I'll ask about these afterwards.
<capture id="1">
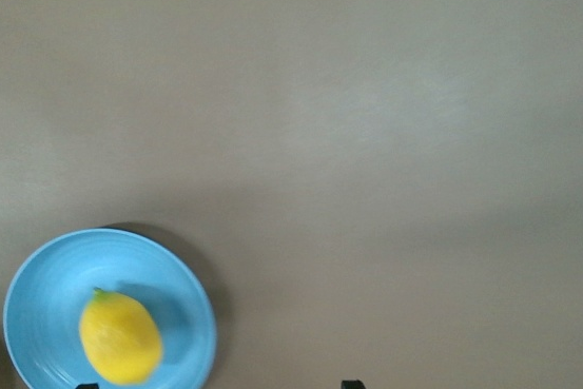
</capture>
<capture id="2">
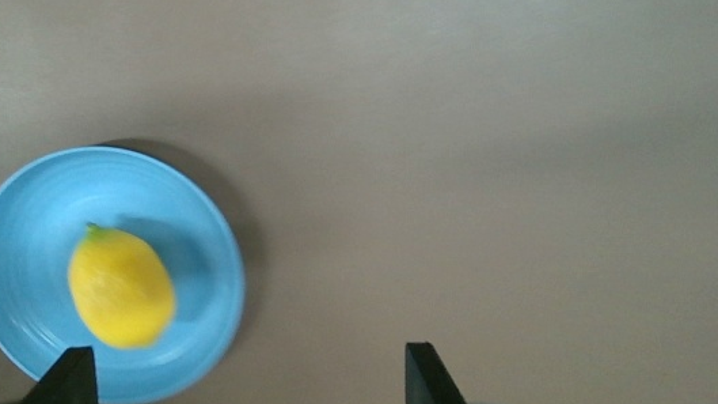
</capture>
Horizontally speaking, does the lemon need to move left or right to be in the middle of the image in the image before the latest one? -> right
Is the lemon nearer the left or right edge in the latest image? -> left
